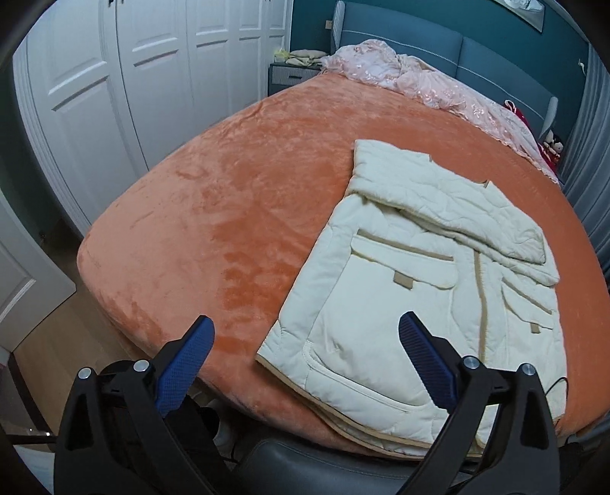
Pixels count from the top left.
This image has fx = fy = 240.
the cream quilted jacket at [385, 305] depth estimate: 235 millimetres
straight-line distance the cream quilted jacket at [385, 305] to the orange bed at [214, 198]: 291 millimetres
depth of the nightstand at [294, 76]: 1451 millimetres
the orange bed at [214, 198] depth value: 348 millimetres
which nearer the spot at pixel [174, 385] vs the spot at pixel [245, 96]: The spot at pixel [174, 385]
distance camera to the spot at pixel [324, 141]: 506 millimetres
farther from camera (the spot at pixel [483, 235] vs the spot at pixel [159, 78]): The spot at pixel [159, 78]
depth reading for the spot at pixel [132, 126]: 713 millimetres
